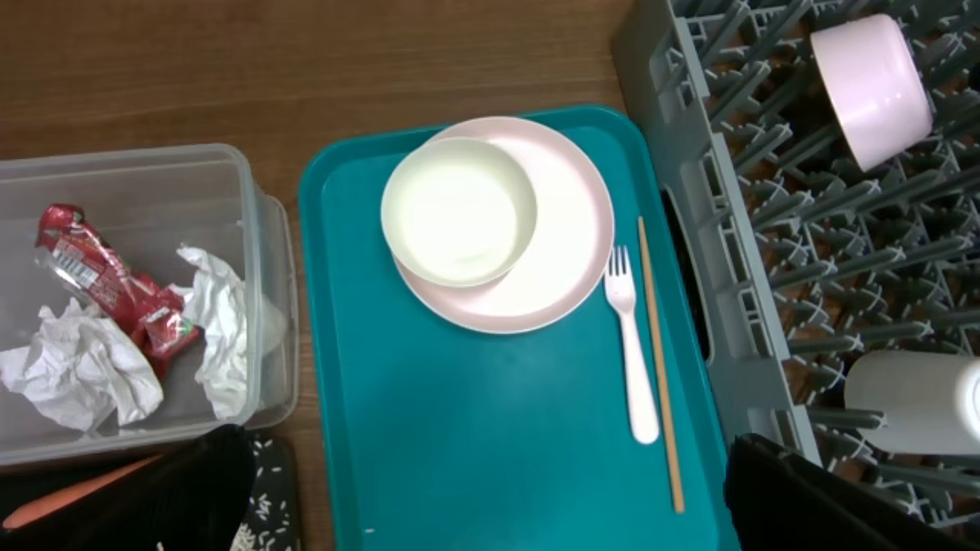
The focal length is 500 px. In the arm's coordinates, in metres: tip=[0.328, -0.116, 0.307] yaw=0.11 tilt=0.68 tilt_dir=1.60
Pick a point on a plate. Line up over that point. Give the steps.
Plate: pixel (567, 230)
Where the gripper would land: (463, 405)
Gap right in the picture: about 0.085 m
Gap up in the picture: about 0.147 m
Picture right, in the arm's axes = (cos(yaw), sin(yaw)) = (cos(0.11), sin(0.11)) = (0.994, 0.110)
Picture up, in the arm's axes = (-sin(yaw), cos(yaw)) = (-0.110, 0.994)
Move = gap right * picture right + gap up * picture up = 0.085 * (0.994, 0.110) + 0.147 * (-0.110, 0.994) = (0.068, 0.155) m
Goal = tip + move = (0.328, -0.116) + (0.068, 0.155) = (0.396, 0.039) m
Length of the move = sqrt(0.068^2 + 0.155^2) = 0.169 m
Lined up before moving (within 0.02 m)? 0.169 >= 0.02, so no
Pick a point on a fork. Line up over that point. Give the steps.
Fork: pixel (631, 352)
Where the gripper would land: (463, 405)
Gap right in the picture: about 0.135 m
Gap up in the picture: about 0.043 m
Picture right, in the arm's axes = (cos(yaw), sin(yaw)) = (cos(0.11), sin(0.11)) = (0.994, 0.110)
Picture up, in the arm's axes = (-sin(yaw), cos(yaw)) = (-0.110, 0.994)
Move = gap right * picture right + gap up * picture up = 0.135 * (0.994, 0.110) + 0.043 * (-0.110, 0.994) = (0.129, 0.058) m
Goal = tip + move = (0.328, -0.116) + (0.129, 0.058) = (0.457, -0.058) m
Length of the move = sqrt(0.129^2 + 0.058^2) = 0.141 m
Lined up before moving (within 0.02 m)? 0.141 >= 0.02, so no
